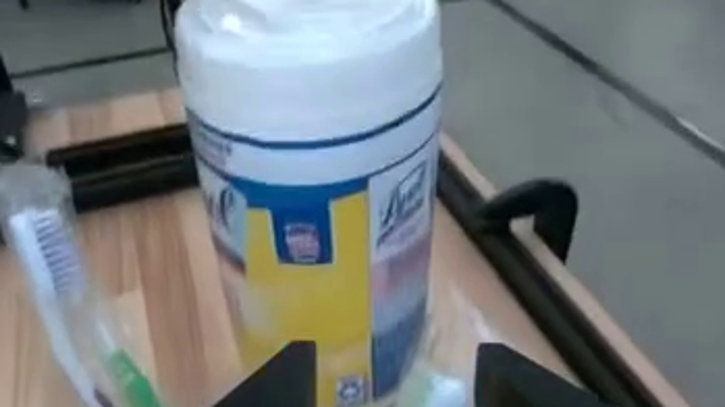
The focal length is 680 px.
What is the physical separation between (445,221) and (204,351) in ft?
0.66

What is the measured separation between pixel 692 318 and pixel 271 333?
1512mm

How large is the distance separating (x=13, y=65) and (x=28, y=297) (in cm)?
268.5

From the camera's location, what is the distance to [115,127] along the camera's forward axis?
2.035 feet

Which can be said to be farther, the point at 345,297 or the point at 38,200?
the point at 345,297

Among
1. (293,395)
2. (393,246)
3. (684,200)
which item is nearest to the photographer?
(293,395)

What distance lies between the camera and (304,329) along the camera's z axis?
12.13 inches

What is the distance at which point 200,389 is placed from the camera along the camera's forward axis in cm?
38.1

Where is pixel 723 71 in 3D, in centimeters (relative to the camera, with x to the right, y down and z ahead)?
(132.2, -47.8, 256.6)

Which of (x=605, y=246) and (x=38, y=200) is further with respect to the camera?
(x=605, y=246)

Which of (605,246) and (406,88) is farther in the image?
(605,246)

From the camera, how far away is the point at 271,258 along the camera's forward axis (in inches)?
11.25

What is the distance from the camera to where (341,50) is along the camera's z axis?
242 mm

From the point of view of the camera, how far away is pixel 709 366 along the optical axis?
1.46 meters

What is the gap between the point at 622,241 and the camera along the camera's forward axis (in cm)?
180.1

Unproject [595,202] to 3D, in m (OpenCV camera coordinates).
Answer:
(0.657, 0.001, 1.946)

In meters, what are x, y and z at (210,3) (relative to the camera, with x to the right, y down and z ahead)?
(-0.061, -0.080, 0.273)

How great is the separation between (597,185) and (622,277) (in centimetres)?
39.4

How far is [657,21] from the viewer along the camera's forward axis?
294.4 centimetres

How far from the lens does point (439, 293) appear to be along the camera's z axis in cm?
44.2

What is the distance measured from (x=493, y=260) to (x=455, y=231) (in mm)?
43

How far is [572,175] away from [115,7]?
232.7 centimetres

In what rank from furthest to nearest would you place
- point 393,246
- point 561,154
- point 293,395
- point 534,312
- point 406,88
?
point 561,154 → point 534,312 → point 393,246 → point 406,88 → point 293,395
